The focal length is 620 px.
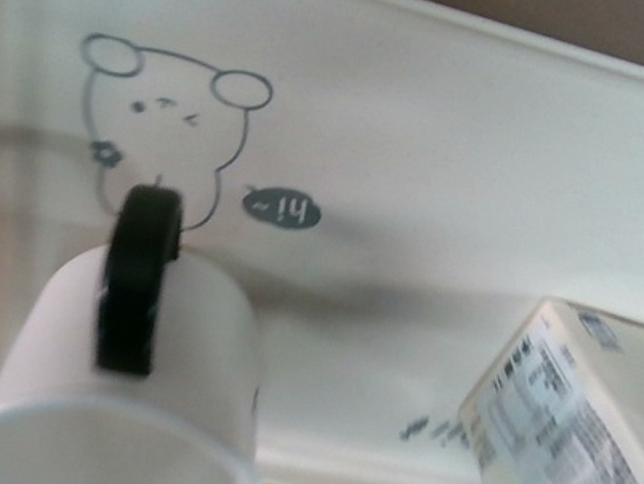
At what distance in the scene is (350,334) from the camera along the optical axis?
0.826 feet

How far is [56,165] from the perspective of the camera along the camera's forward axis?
0.205m

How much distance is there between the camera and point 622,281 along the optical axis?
24.4cm

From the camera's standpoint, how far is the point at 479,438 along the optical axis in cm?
25.8

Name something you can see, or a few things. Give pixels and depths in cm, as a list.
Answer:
- tray [407, 145]: 21.0 cm

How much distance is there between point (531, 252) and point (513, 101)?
59mm

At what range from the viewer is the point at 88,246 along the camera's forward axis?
22.3cm

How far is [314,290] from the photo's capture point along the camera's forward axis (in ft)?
0.786

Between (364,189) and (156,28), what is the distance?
8.5 centimetres

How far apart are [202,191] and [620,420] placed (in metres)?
0.153

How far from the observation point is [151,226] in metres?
0.161

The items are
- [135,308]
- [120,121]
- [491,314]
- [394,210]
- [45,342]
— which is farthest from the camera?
[491,314]

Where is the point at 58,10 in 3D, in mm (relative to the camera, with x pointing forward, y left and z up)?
(180, 77, 68)

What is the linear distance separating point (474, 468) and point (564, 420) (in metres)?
0.097

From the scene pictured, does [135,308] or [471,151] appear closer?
[135,308]

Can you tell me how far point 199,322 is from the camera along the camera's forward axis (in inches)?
7.61

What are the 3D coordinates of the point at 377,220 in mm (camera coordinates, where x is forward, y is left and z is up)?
(224, -19, 7)
